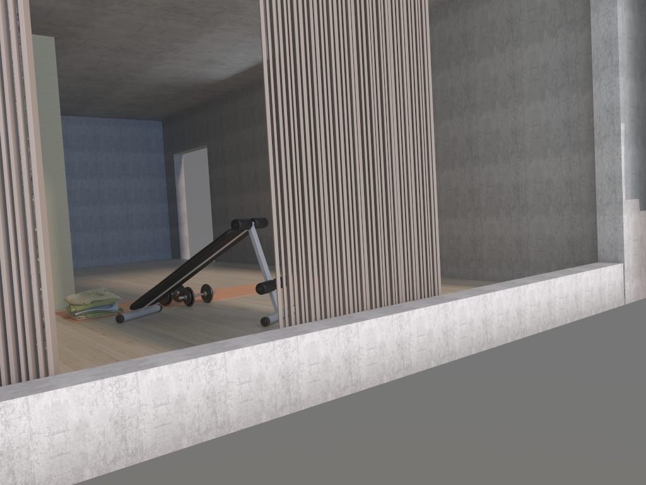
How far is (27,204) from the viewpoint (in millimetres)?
1867

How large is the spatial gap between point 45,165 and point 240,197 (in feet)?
13.5

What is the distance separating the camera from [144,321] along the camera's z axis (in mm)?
4305

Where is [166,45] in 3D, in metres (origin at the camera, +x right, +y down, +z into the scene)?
(-1.79, -2.25, 6.40)

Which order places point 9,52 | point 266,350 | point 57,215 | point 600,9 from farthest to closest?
point 57,215 → point 600,9 → point 266,350 → point 9,52

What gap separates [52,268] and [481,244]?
13.4ft

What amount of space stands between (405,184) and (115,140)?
9.03m

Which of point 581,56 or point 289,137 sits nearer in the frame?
point 289,137

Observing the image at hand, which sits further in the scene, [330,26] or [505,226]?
[505,226]

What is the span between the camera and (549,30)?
15.6 ft

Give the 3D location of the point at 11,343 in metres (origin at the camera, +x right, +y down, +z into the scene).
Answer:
(-1.02, 0.33, 1.84)

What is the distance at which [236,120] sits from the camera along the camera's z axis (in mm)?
8947

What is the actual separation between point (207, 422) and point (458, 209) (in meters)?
4.15

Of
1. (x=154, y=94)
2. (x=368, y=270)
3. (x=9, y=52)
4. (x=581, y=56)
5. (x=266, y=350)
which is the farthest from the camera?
(x=154, y=94)

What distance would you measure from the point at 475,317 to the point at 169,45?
5035 millimetres

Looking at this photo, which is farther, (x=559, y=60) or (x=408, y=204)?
(x=559, y=60)

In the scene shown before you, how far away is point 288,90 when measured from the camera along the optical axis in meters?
2.52

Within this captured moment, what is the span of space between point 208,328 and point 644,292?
333 centimetres

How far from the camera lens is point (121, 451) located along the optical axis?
6.10ft

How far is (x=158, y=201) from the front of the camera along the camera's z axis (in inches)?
442

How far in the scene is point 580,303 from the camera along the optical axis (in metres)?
3.73

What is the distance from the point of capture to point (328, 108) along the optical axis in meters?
2.67

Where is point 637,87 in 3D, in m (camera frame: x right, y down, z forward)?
(2.38, -1.17, 4.23)
